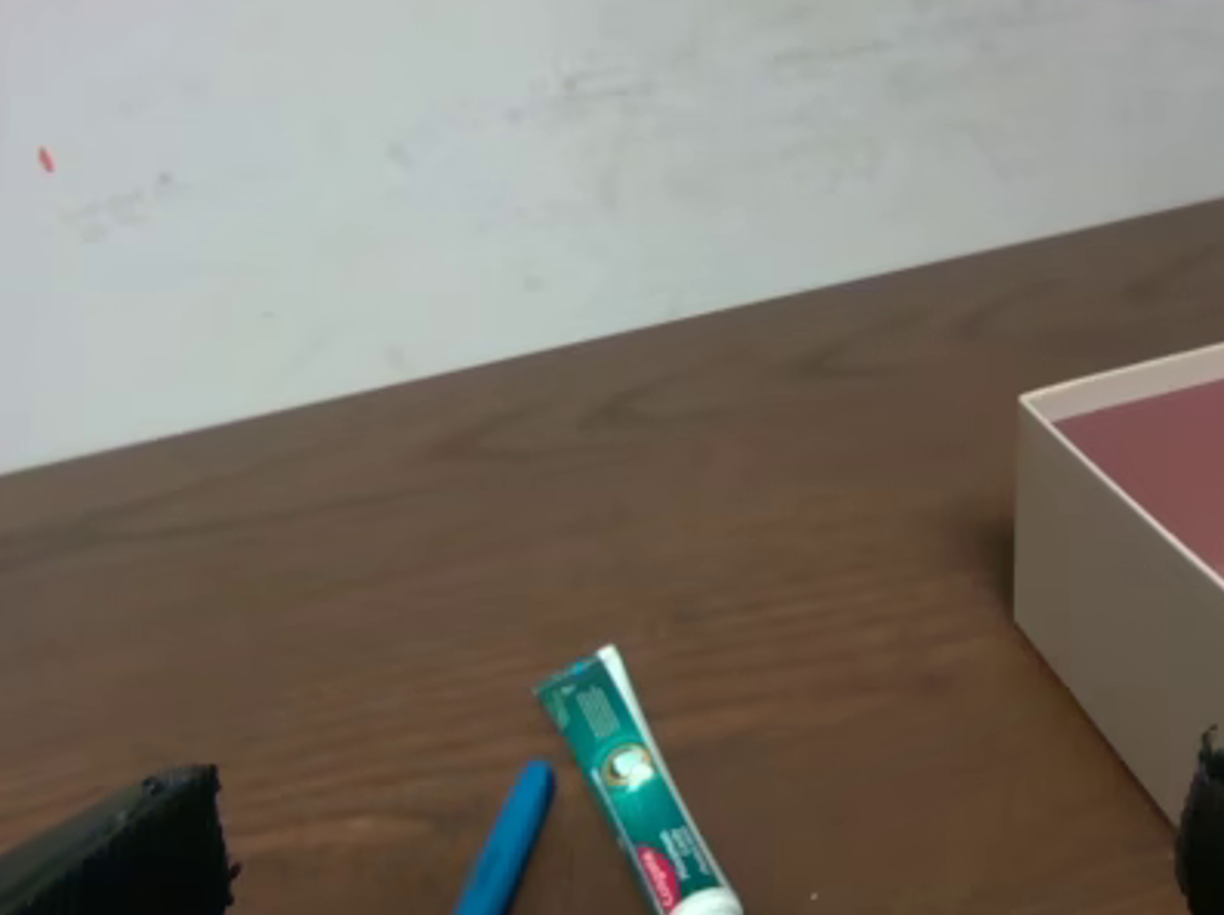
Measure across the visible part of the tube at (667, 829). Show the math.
Real size: about 2.1 cm
Edges: (625, 852), (693, 816)
Apparent size = sqrt((693 - 625)^2 + (852 - 816)^2) = 77 px
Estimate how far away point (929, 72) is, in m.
0.584
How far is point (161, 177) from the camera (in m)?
0.532
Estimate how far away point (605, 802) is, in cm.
29.1
